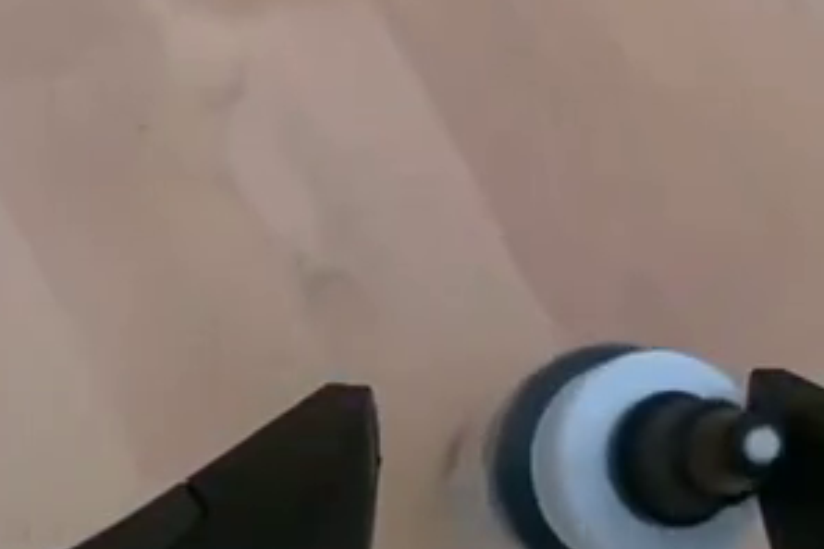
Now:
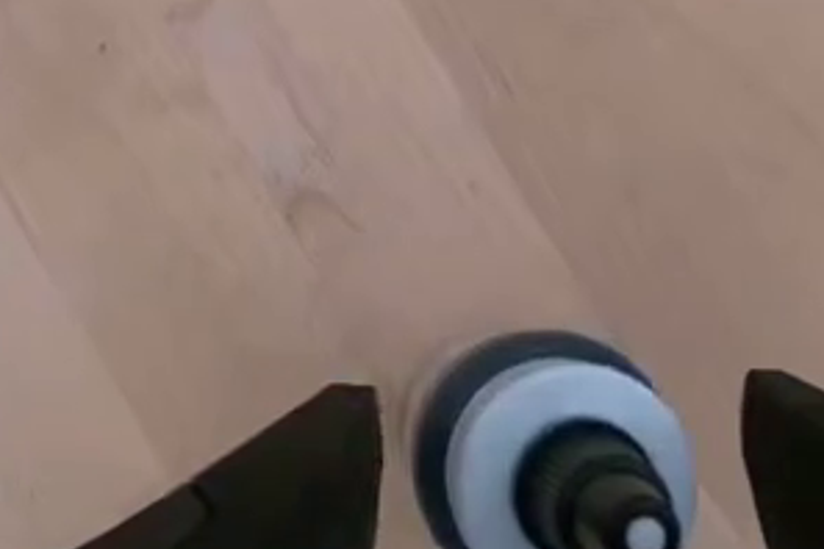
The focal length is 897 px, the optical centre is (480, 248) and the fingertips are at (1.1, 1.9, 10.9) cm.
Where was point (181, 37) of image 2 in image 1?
[214, 123]
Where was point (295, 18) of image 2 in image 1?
[322, 107]
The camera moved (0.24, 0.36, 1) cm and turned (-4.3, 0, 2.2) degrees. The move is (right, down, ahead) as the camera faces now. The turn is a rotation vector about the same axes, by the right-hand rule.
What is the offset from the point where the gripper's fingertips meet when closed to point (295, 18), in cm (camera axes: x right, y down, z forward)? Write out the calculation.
Same point in image 1: (322, 107)
Lens distortion: small
Without the rotation = (322, 107) rotated by (4.3, 0, -2.2) degrees = (313, 43)
Parallax in y = 43 − 18 = 25 px
Pixels from centre = 43 − 248 = -205 px
Depth = (focal length × move down − pixels from centre × move ahead) / parallax = (897 × 0.36 − (-205) × 1) / 25 = (322.92 − (-205)) / 25 = 527.92 / 25 = 21.1 cm
Right of the camera = (x − centre x) × depth / focal length = (295 − 480) × 21.1 / 897 = -4.4 cm
Down from the camera = (y − centre y) × depth / focal length = (18 − 248) × 21.1 / 897 = -5.4 cm
Offset = (right, down, depth) − fingertips = (-4.4, -5.4, 21.1) − (1.1, 1.9, 10.9) = (-5.5, -7.3, 10.2) cm
Between the fingers? no
